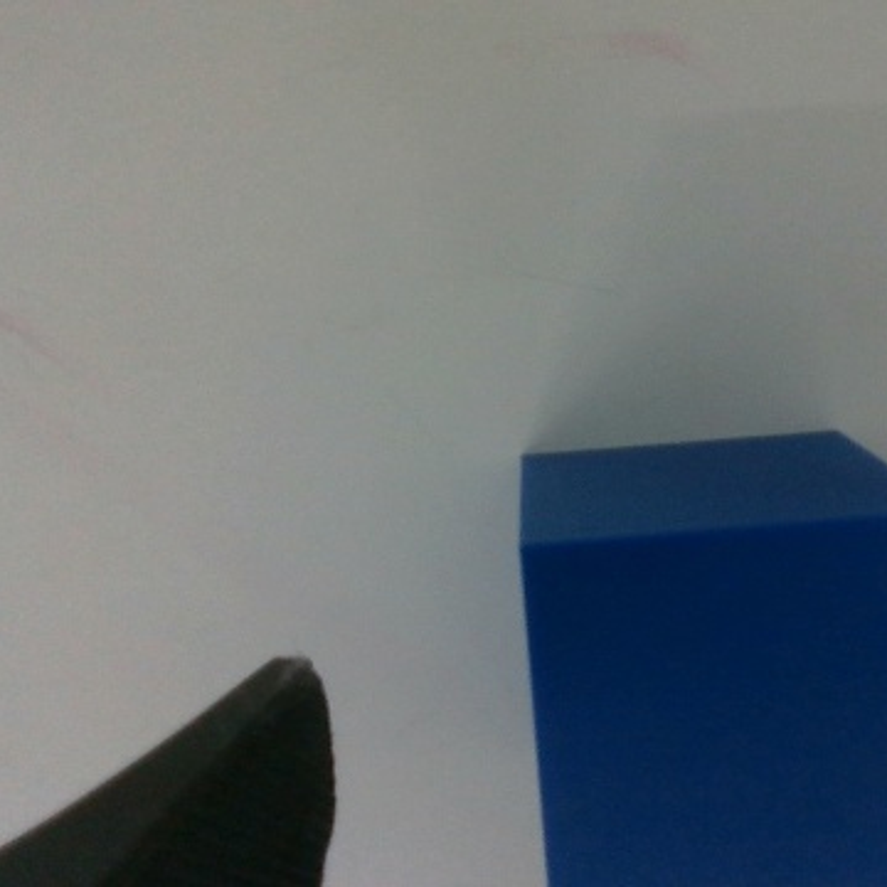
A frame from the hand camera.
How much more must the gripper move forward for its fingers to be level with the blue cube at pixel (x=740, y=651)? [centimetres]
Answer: 1.3 centimetres
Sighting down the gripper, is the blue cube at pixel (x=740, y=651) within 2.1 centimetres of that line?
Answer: Yes
